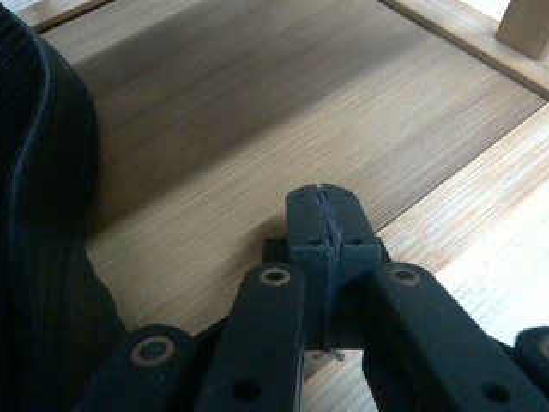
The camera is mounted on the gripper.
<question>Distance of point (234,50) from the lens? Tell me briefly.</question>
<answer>Close to 18.9 centimeters.</answer>
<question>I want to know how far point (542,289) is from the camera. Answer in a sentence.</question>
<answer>The depth is 10.2 centimeters.</answer>
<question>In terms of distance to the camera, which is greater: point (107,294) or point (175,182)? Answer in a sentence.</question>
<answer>The more distant is point (175,182).</answer>
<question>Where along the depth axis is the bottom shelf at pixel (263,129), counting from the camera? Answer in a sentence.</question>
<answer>The depth is 15.8 centimeters.</answer>
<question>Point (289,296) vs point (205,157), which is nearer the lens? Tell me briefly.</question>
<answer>Point (289,296), by the look of it.</answer>
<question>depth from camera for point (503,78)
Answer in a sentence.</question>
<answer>I'd estimate 13.4 centimeters.</answer>
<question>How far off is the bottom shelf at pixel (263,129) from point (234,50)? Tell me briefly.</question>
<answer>Around 5.8 centimeters, point to point.</answer>
